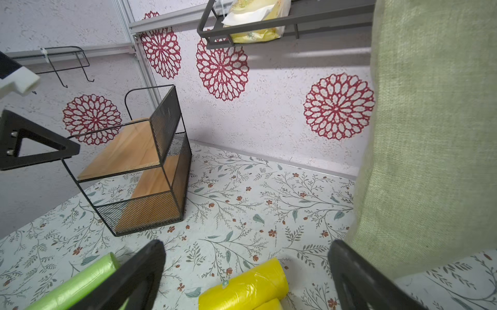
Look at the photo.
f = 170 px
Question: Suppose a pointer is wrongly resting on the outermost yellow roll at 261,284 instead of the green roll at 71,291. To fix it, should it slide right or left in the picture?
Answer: left

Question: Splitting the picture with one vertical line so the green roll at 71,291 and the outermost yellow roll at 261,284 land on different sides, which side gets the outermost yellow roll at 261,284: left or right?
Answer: right

